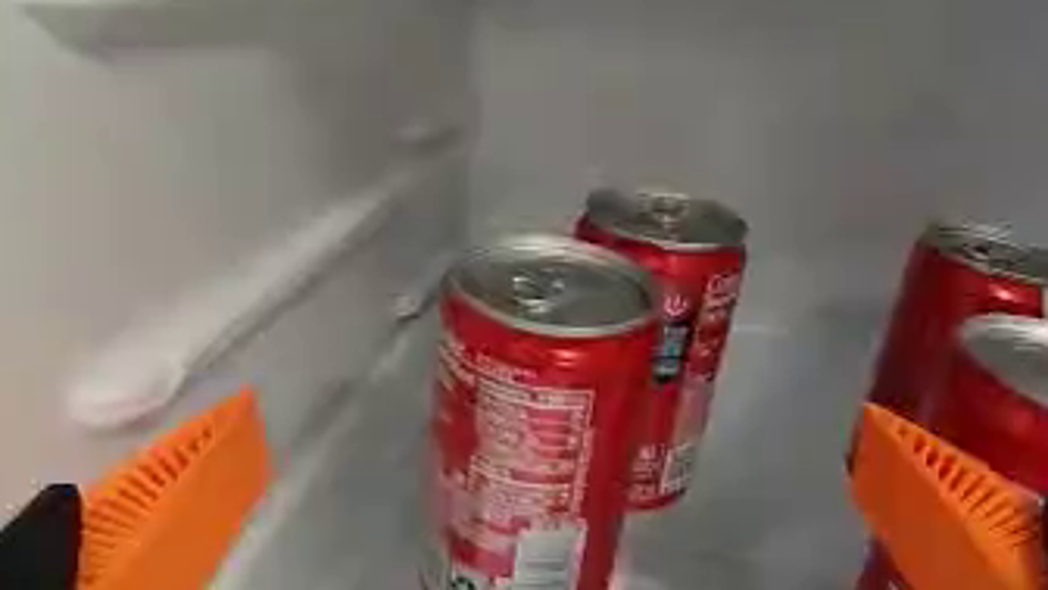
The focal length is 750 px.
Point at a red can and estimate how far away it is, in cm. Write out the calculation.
Location: (550, 316)
Edge pixels: (435, 431), (627, 455)
Apparent span = √((627 - 435)² + (455 - 431)²) = 193 px
Actual span ≈ 4.9 cm
Depth = focal length · actual span / apparent span = 750 · 4.9 / 193 = 19.0 cm
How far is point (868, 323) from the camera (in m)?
0.41
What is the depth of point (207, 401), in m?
0.20
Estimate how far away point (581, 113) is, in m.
0.39
